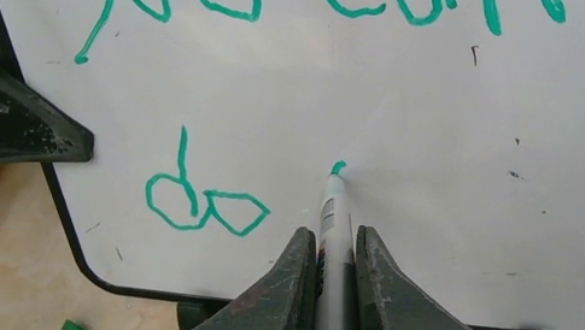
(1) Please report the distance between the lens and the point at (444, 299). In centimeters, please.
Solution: 22.5 cm
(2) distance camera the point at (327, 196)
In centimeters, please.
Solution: 20.7 cm
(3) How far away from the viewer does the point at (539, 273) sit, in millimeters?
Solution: 207 mm
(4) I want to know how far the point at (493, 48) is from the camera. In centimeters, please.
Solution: 17.4 cm
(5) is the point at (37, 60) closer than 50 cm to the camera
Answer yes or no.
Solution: Yes
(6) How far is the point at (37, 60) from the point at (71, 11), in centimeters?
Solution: 3.0 cm
